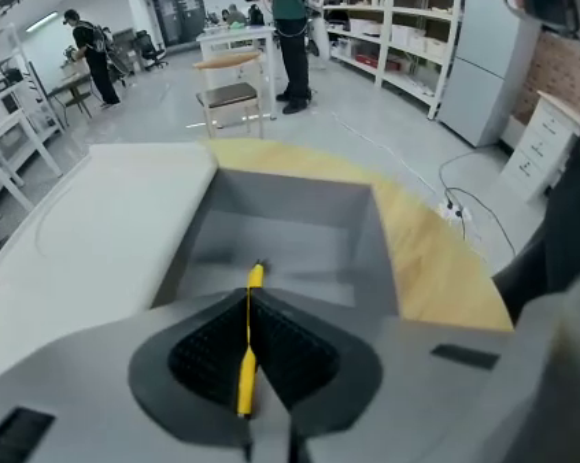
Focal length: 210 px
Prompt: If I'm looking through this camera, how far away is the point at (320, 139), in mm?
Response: That's 1642 millimeters.

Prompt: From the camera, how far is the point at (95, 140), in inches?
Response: The camera is 62.4 inches from the point at (95, 140).

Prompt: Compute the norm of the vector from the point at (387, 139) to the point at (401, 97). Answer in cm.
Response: Around 121.1 centimeters.

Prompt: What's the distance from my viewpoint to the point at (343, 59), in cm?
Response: Around 281.0 centimeters.

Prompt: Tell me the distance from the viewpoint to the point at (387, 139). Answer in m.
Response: 1.699 meters or so.

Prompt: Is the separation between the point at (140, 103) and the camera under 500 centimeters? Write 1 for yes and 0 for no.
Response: 1

